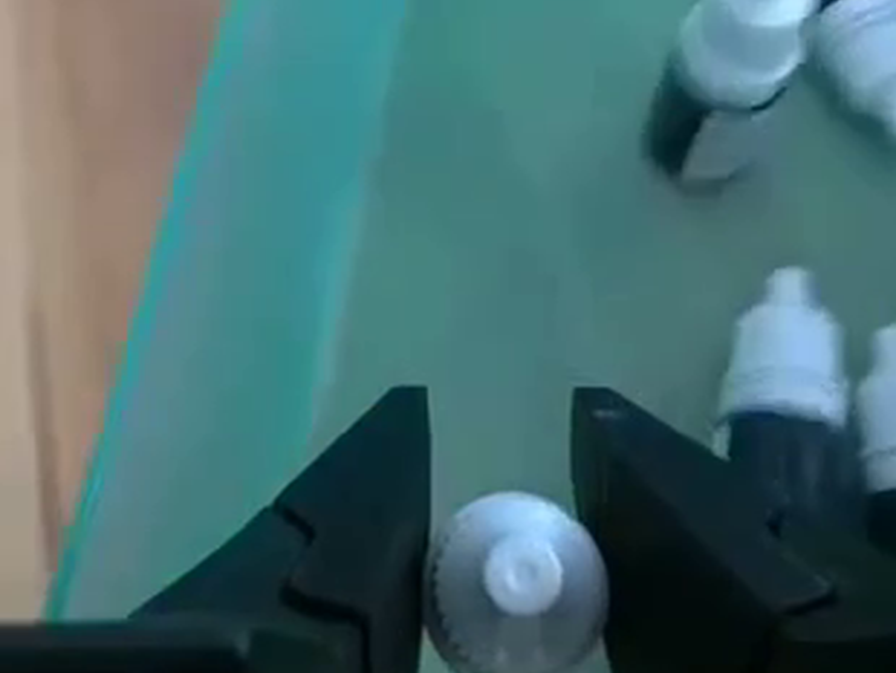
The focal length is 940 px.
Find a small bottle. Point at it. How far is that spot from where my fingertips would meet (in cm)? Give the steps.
Where the fingertips would meet: at (505, 419), depth ≈ 10.9 cm
Small bottle: at (735, 59), depth ≈ 14.3 cm
Ahead = object depth - fingertip depth = 14.3 - 10.9 = 3.4 cm
Right of the fingertips ≈ 3.9 cm
Down from the fingertips ≈ -4.9 cm
Straight-line distance = √(ahead² + right² + down²) = √(3.4² + 3.9² + (-4.9)²) = 7.1 cm
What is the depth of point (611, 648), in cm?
8.9
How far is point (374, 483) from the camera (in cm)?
7.8
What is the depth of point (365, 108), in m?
0.177
